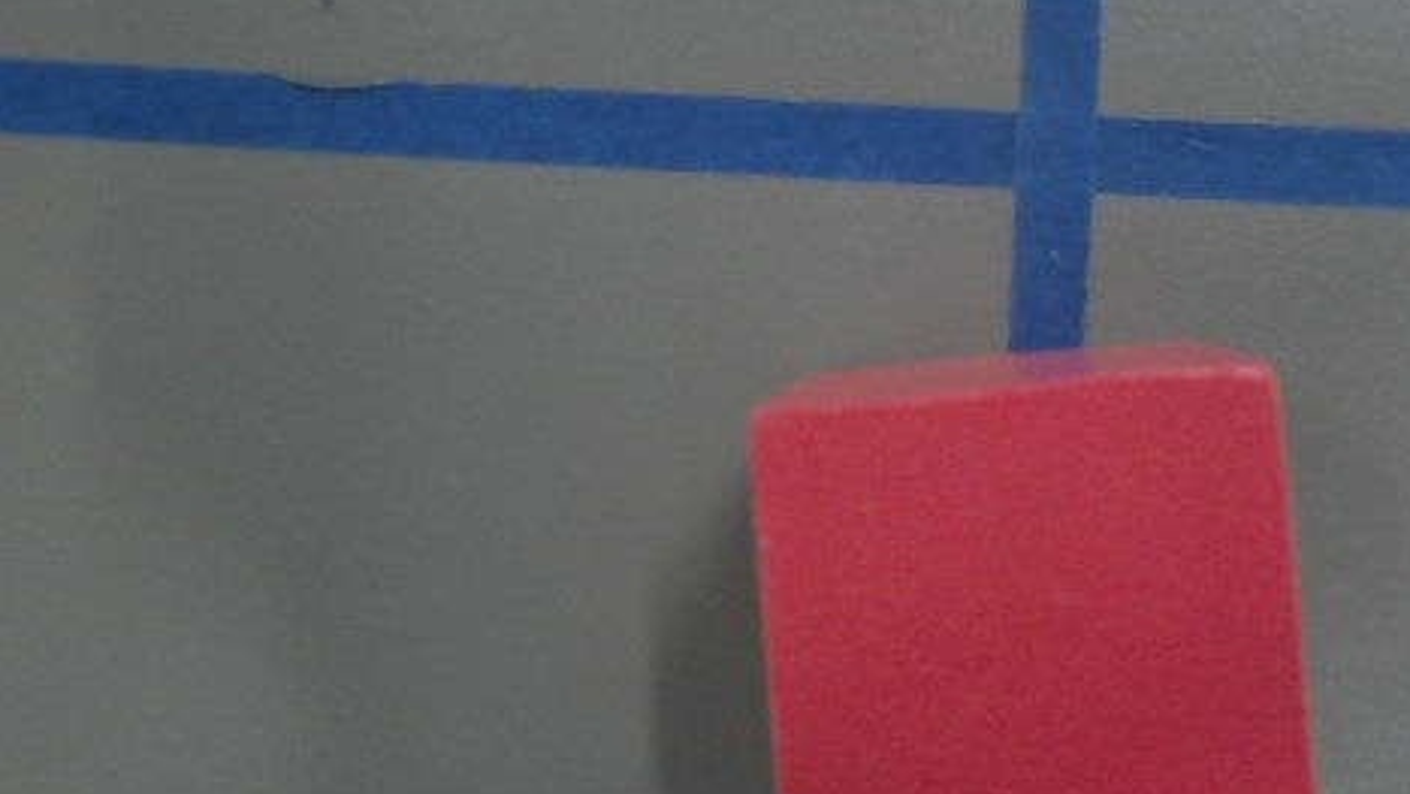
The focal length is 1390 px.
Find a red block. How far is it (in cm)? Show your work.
Pixel: (1031, 575)
Edges: (770, 662), (1296, 618)
Span in pixels = sqrt((1296 - 770)**2 + (662 - 618)**2) = 528 px
Actual span ~ 5.0 cm
Distance from the camera = focal length * actual span / span in pixels = 1390 * 5.0 / 528 = 13.2 cm
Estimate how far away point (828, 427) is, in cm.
13.3
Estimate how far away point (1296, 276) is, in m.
0.179
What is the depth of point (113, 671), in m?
0.184
